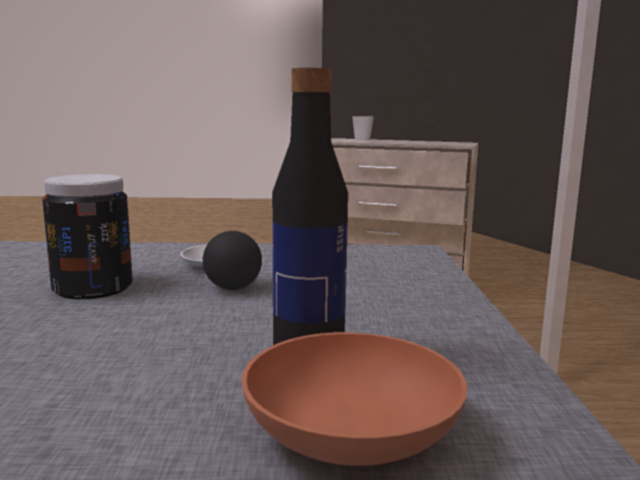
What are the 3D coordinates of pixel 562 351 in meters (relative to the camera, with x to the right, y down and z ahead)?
(0.838, 0.385, 1.981)

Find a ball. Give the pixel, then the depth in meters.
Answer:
(232, 260), 0.612 meters

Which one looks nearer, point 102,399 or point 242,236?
point 102,399

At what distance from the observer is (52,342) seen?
0.50 meters

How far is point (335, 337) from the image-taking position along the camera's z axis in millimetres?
427

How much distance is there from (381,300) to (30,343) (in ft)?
1.12

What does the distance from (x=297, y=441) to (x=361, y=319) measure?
0.26 metres

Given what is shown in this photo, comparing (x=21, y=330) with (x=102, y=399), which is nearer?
(x=102, y=399)

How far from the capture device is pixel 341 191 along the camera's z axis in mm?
434

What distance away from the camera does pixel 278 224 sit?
1.437ft

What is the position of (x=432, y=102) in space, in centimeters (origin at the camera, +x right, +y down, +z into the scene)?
(80.4, -98.3, 409.4)

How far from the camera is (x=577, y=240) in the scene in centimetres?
311.5

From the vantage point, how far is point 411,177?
2.02 m

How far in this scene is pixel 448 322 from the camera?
1.833 feet

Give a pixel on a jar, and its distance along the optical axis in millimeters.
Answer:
(87, 235), 590 millimeters

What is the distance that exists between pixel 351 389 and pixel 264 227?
3.52 m

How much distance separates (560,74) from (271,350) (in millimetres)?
3179

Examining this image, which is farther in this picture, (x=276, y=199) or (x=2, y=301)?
(x=2, y=301)

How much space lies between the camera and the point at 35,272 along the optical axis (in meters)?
0.70
